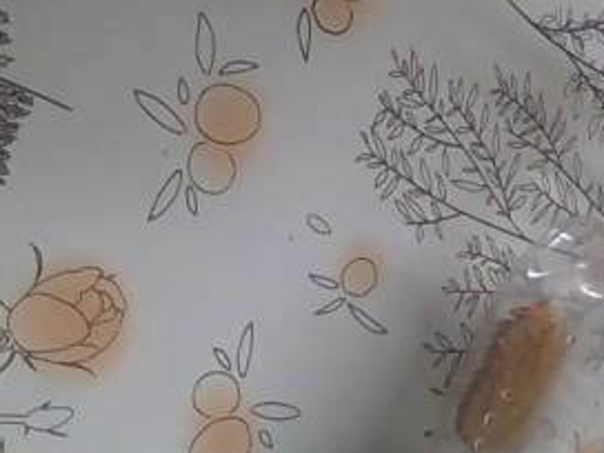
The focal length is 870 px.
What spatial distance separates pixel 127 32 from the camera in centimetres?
14.5

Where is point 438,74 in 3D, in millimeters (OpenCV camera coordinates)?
(28, -32, 179)

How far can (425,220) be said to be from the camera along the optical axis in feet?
0.594

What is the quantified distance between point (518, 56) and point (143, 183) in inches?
3.57

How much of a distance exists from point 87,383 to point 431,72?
9.1 centimetres

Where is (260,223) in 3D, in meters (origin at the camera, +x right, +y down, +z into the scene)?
(-0.008, -0.001, 0.161)

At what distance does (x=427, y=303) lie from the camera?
184mm

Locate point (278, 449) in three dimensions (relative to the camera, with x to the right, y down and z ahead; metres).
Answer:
(-0.004, 0.043, 0.168)

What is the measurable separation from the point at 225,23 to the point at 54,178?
0.041m

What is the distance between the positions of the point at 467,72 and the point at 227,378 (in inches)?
3.19

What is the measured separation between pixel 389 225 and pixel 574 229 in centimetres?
5.3

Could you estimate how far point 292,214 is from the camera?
0.164m

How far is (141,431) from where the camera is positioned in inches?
6.03

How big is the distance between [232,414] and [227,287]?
0.024 metres

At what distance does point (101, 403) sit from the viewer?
0.489 feet

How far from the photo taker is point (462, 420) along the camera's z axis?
18.3 cm

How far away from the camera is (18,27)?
0.445 feet

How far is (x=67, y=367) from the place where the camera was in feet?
0.477
